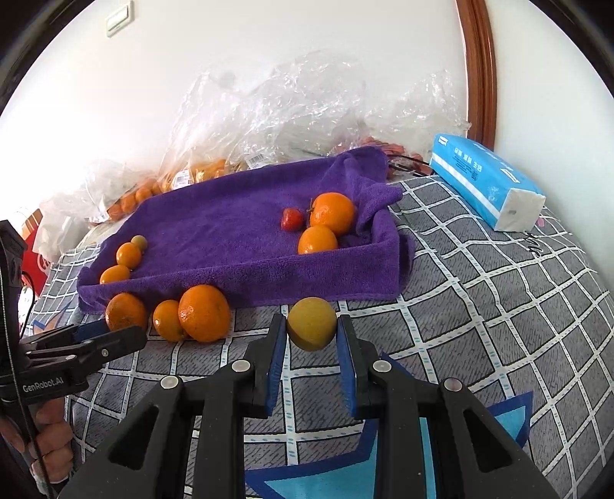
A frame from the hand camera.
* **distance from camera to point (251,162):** 34 centimetres
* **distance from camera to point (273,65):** 34 centimetres
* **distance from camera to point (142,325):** 15 centimetres
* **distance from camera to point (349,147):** 33 centimetres
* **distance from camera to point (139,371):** 13 centimetres
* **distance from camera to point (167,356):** 14 centimetres
